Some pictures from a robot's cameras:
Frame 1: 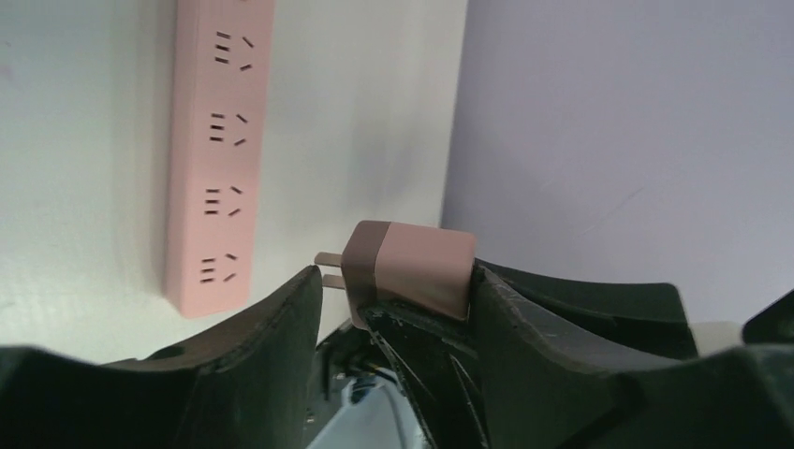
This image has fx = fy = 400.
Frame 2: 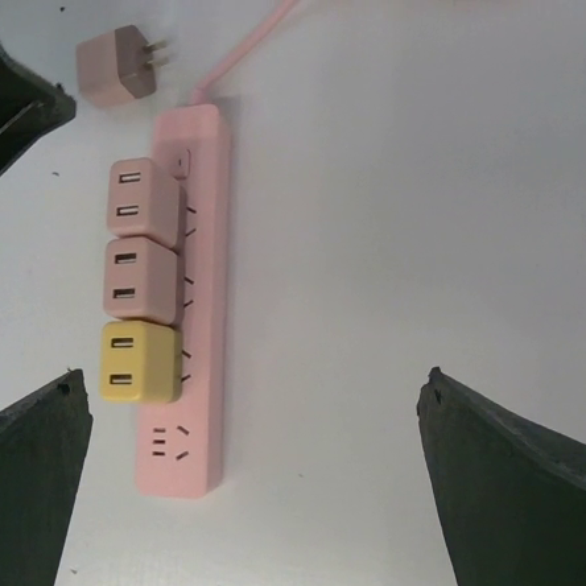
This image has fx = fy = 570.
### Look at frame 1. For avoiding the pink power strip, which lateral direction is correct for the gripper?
right

